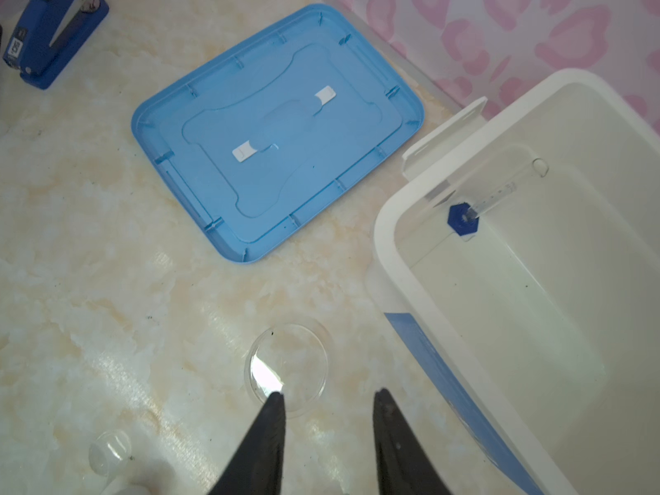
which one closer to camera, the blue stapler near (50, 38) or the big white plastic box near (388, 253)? The big white plastic box.
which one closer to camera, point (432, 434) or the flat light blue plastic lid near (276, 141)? Point (432, 434).
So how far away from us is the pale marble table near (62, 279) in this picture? About 31.0cm.
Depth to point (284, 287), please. About 33.2cm.
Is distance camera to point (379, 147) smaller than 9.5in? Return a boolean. False
